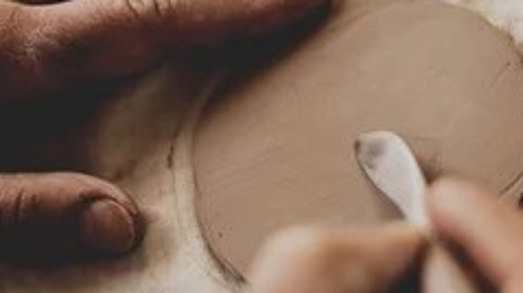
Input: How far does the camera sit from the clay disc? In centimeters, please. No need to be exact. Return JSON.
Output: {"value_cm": 28}
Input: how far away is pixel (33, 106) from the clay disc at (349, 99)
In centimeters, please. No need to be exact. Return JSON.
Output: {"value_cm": 9}
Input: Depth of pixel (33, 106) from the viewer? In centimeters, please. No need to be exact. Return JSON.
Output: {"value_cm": 30}
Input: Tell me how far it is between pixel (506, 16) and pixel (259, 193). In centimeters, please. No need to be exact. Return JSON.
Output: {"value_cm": 8}
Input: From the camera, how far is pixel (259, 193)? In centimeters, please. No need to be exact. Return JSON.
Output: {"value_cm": 27}
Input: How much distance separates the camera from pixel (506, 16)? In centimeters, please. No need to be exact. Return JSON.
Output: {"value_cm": 29}
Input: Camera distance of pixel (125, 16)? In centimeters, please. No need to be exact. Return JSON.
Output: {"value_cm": 29}
